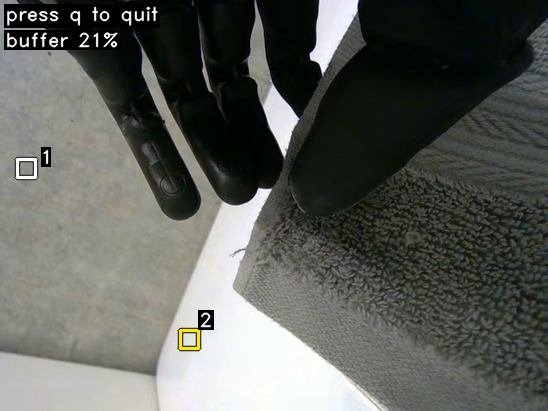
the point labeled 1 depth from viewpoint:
48 cm
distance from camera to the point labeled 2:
48 cm
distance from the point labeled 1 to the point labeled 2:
34 cm
